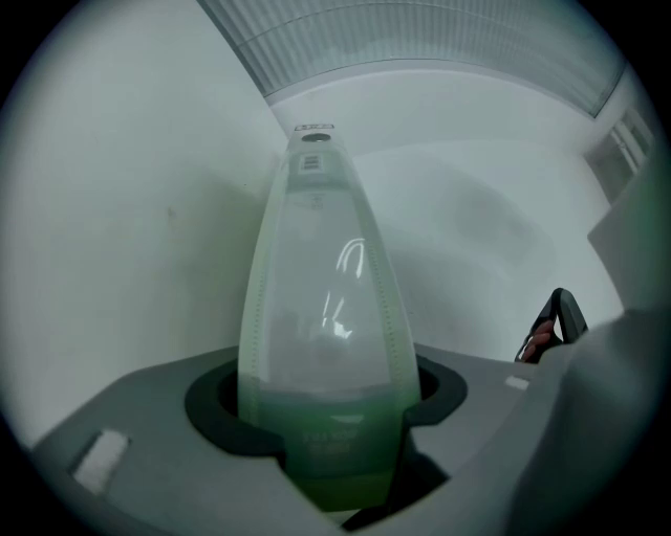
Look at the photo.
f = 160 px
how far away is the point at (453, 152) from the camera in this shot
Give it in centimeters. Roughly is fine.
Approx. 41 cm.

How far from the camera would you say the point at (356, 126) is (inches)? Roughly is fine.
Approx. 15 in.

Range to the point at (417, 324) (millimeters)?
Approx. 349 mm.

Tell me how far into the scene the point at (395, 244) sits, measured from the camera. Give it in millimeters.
Approx. 399 mm.

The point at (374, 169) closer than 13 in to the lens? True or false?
False.

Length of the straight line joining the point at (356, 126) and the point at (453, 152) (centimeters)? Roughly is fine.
Approx. 36 cm.

